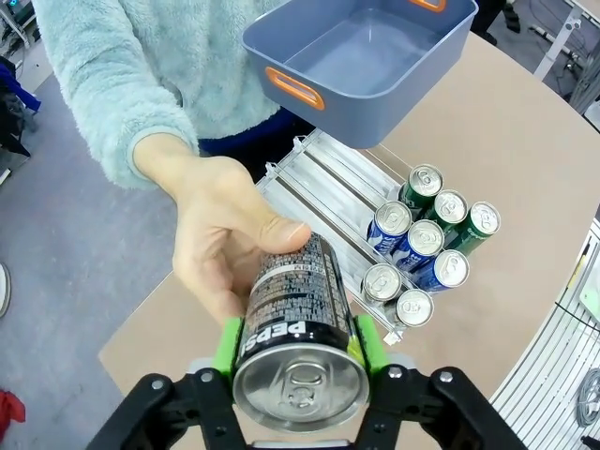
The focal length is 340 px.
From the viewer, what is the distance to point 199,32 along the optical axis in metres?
0.42

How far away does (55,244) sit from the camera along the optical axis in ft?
5.42

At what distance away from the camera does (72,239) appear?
164.9 centimetres

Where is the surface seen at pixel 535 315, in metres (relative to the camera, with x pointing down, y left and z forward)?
(0.166, -0.446, 0.517)

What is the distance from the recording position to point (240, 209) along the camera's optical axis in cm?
19.8

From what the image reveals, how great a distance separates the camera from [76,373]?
1.41 metres

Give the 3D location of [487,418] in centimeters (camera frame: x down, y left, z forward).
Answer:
(5.4, -5.3, 7.5)

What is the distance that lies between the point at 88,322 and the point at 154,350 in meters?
1.28

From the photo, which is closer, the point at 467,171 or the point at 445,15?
the point at 445,15

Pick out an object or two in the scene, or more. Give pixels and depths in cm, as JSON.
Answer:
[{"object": "black Pepsi can", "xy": [294, 323], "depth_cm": 11.4}]

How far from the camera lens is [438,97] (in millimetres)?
663

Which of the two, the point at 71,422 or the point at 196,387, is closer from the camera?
the point at 196,387

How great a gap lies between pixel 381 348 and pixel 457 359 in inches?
19.56

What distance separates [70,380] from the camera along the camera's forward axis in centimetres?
139.5

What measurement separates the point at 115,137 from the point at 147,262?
1459mm

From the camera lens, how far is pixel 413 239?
44.2 cm

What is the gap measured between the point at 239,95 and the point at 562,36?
5.185 feet
